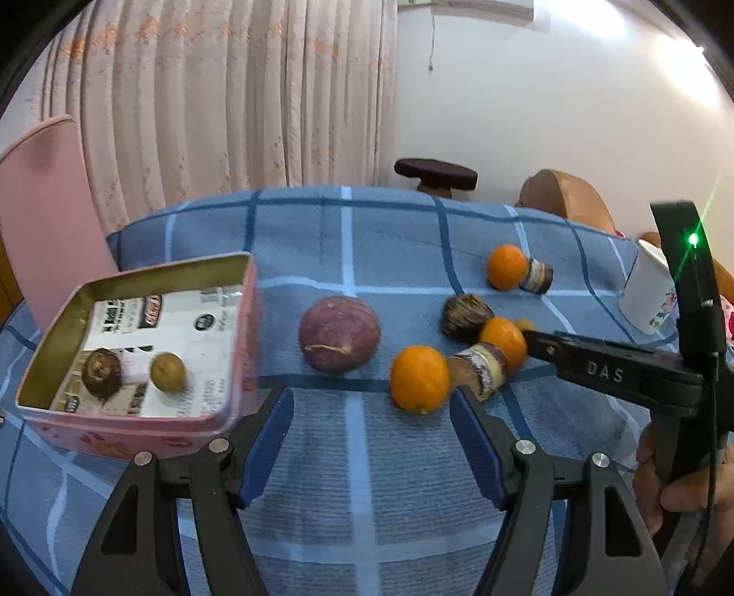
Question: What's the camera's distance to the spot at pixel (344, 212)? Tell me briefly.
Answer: I'd estimate 286 millimetres.

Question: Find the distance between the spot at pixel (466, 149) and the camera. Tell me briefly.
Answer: The spot at pixel (466, 149) sits about 2025 millimetres away.

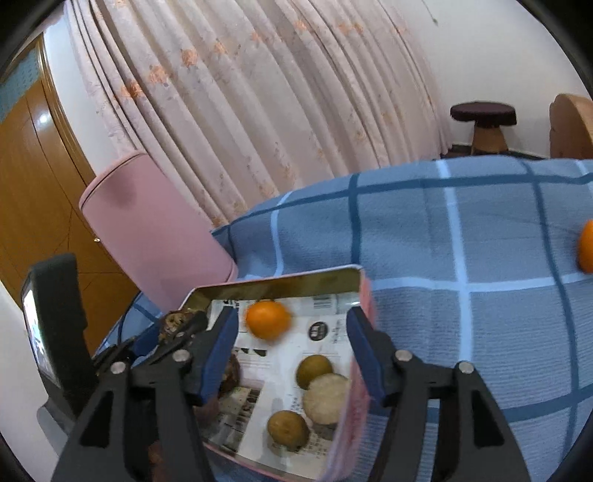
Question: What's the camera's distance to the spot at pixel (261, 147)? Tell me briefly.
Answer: I'd estimate 939 millimetres.

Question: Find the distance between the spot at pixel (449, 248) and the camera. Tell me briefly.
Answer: The spot at pixel (449, 248) sits about 173 millimetres away.

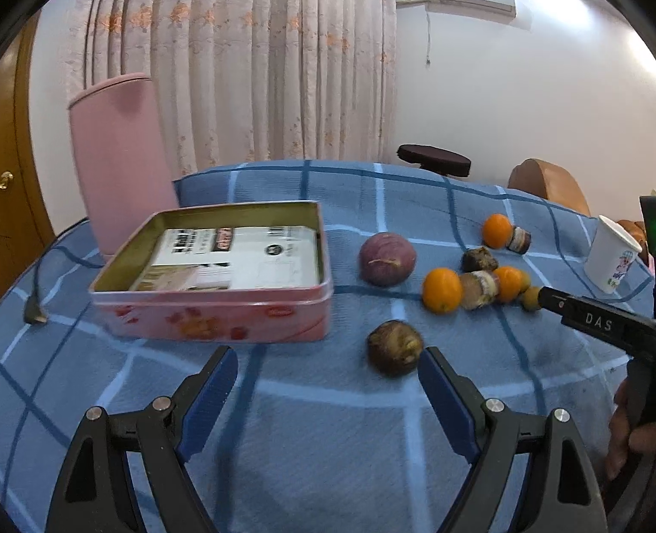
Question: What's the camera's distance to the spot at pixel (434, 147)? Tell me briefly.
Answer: I'd estimate 2114 millimetres.

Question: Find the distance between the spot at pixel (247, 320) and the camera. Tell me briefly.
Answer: The spot at pixel (247, 320) sits about 171 millimetres away.

